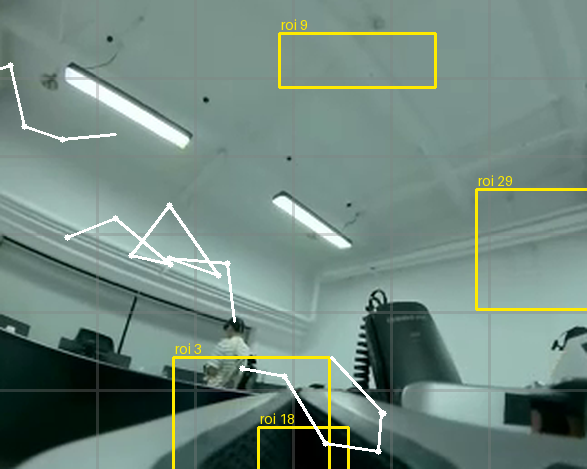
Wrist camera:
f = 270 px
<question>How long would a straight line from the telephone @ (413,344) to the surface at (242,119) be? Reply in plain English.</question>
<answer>I get 2.95 m.</answer>
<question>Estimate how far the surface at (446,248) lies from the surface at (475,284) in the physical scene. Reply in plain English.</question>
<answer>Approximately 0.59 m.</answer>
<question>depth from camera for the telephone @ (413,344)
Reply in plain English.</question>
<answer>0.18 m from the camera.</answer>
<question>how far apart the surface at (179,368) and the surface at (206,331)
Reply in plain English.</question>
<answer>Around 0.64 m.</answer>
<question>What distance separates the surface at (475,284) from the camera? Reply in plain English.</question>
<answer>Around 3.04 m.</answer>
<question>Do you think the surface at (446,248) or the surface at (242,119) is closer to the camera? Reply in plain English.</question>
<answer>The nearer one is the surface at (242,119).</answer>
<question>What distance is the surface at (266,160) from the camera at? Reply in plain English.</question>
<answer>Estimated at 3.27 m.</answer>
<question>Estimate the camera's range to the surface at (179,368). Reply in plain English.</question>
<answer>Maybe 3.26 m.</answer>
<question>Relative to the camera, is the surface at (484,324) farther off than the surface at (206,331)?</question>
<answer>no</answer>
